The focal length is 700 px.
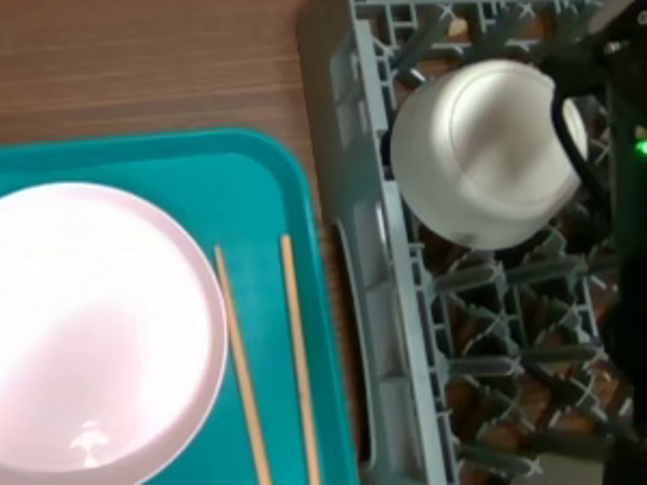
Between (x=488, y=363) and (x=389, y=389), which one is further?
(x=488, y=363)

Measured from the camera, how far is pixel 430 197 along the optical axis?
416 mm

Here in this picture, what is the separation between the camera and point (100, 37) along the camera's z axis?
0.463m

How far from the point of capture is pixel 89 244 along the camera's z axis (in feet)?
1.418

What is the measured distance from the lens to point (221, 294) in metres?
0.440

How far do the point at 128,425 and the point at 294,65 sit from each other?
0.869 feet

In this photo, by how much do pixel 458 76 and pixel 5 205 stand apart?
281 millimetres

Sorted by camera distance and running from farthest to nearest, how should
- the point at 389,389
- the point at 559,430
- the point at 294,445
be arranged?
the point at 559,430 > the point at 294,445 > the point at 389,389

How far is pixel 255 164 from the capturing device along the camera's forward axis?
0.469 metres

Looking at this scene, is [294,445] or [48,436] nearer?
[48,436]

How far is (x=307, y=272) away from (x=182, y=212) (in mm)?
90

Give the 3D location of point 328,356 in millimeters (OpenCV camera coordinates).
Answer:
(2, 71, 445)

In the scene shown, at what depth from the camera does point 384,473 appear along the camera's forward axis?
1.364 feet

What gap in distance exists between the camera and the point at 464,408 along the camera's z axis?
1.535ft

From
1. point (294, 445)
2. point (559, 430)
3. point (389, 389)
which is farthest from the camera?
point (559, 430)

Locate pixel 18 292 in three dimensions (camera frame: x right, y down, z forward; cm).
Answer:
(-18.7, 3.0, 41.8)

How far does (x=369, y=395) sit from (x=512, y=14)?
28.6 cm

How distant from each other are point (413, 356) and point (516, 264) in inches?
6.14

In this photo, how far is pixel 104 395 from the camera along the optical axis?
42.0 cm

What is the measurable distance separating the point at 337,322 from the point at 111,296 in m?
0.145

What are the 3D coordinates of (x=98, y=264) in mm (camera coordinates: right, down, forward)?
(-142, 13, 432)

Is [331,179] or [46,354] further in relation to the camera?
[331,179]

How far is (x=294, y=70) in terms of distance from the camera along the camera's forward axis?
1.614 ft
